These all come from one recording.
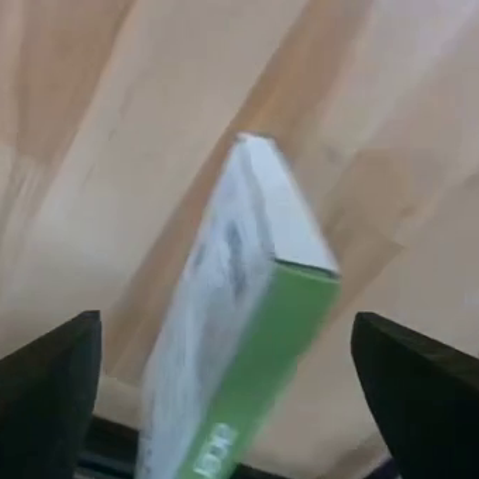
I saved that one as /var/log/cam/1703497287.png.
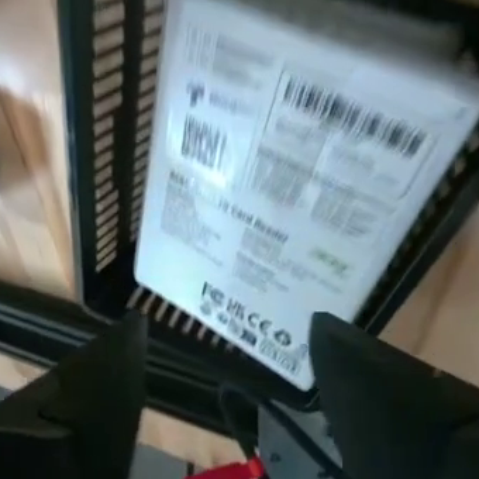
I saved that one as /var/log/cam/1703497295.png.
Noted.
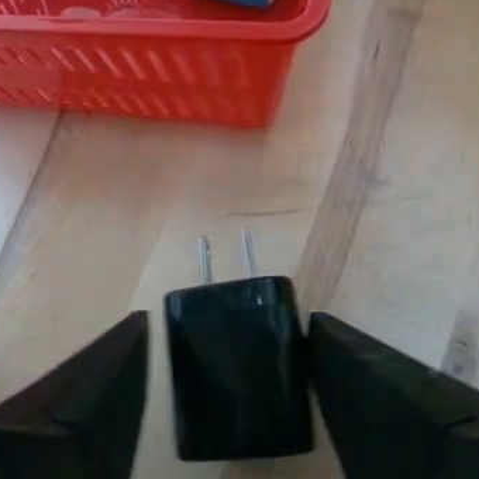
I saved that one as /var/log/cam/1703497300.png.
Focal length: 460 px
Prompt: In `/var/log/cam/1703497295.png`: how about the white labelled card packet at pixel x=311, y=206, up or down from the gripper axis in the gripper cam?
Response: Up.

